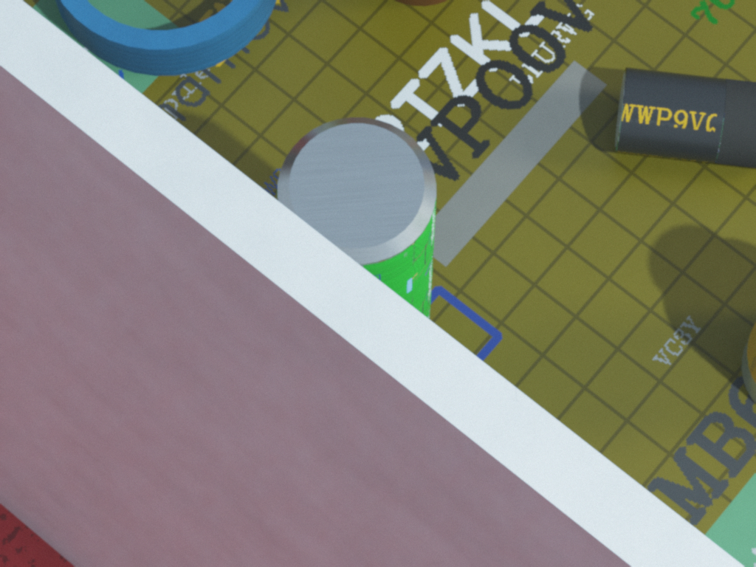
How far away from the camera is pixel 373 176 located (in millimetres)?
817

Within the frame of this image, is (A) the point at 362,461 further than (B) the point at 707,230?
No

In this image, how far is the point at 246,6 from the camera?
961 mm

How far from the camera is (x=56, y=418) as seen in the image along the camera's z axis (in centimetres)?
119.4

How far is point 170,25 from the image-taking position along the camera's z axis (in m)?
0.98

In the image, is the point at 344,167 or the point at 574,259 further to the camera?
the point at 574,259

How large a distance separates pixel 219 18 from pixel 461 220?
4.83 inches

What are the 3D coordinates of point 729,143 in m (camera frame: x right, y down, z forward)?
(0.134, -0.053, 0.938)

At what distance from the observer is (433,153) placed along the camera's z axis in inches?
38.01

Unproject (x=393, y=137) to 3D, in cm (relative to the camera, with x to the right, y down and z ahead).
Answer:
(0.5, -4.9, 82.2)

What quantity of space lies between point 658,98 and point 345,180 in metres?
0.17

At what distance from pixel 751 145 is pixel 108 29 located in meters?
0.25

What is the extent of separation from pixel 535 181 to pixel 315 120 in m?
0.09

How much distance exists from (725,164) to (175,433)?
0.815 feet

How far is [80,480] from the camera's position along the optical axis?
130.1 cm

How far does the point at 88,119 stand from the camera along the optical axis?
730mm

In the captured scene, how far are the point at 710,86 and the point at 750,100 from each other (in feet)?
0.05

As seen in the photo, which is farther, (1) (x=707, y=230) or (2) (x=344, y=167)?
(1) (x=707, y=230)

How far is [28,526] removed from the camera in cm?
163.6

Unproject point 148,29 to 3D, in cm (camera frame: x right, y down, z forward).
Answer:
(-9.2, -10.2, 98.5)

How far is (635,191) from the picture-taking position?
96.0 cm
